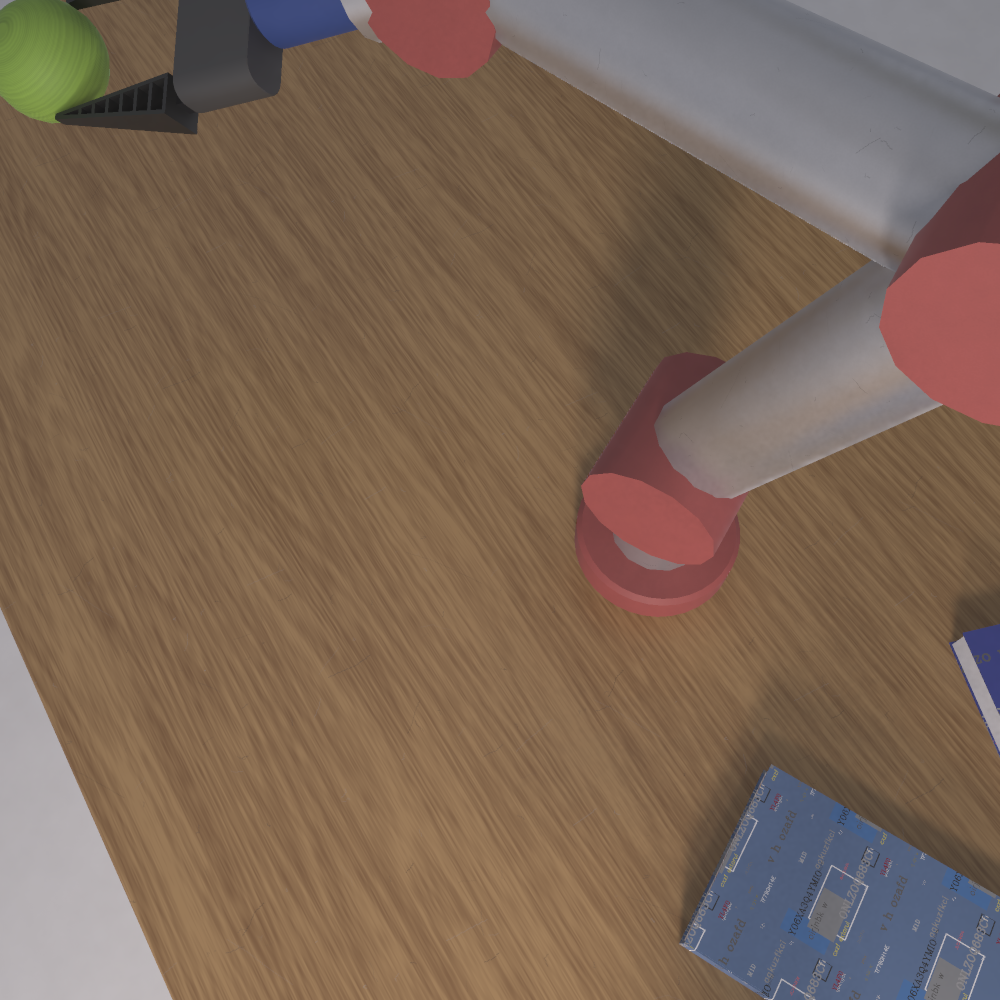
Prompt: Estimate the distance from the camera to the spot at pixel (105, 974). Answer in m.
Response: 1.319

Prompt: Camera-to-spot at pixel (610, 369) range? Answer in m.
Response: 0.873

Prompt: i need the depth for the spot at pixel (773, 975)
Answer in m.
Response: 0.643

Prompt: Which is further off, the spot at pixel (796, 467) or the spot at pixel (518, 901)?
Response: spot at pixel (518, 901)

Prompt: Give the 3D distance separating the spot at pixel (796, 467) and the spot at pixel (518, 901). Answer in m.
Response: 0.363

Prompt: Quick one: depth of the spot at pixel (836, 247)? Answer in m.
Response: 0.930

Prompt: distance camera the spot at pixel (901, 419)
Answer in m.
Response: 0.472

